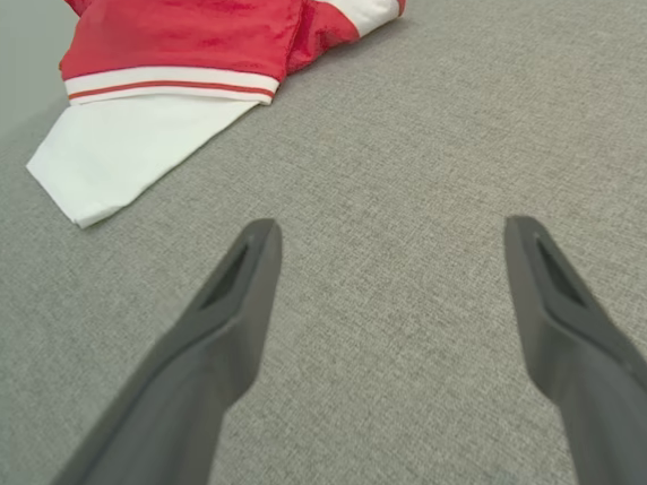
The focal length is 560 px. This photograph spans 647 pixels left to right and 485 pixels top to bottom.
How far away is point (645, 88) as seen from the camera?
255 mm

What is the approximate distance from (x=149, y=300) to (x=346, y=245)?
0.093 metres

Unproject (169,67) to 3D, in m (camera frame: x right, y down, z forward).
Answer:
(-0.096, -0.110, 0.351)

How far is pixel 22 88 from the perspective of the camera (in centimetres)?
73.4

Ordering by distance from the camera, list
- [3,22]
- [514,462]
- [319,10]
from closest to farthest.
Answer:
1. [514,462]
2. [319,10]
3. [3,22]

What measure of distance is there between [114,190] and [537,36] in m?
0.258

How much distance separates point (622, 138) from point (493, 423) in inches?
5.62

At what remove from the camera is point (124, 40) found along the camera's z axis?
14.06 inches

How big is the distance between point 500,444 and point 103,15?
0.339 metres

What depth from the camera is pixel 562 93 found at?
0.268 metres

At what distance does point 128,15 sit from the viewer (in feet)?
1.149

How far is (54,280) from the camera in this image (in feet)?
0.966

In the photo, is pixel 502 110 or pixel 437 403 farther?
pixel 502 110

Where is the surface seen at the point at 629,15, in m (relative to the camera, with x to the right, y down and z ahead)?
(0.185, -0.137, 0.311)

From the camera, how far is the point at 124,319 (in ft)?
0.858

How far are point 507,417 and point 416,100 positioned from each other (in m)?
0.178

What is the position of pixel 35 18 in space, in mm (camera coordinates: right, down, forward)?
(-365, -284, 712)

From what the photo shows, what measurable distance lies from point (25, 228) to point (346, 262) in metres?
0.202

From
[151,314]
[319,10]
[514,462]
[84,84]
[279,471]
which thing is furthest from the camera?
[84,84]

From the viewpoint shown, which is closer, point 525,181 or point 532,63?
point 525,181

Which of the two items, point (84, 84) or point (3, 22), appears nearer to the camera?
point (84, 84)

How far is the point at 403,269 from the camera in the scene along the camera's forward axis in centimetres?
22.5

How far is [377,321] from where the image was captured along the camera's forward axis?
8.44 inches
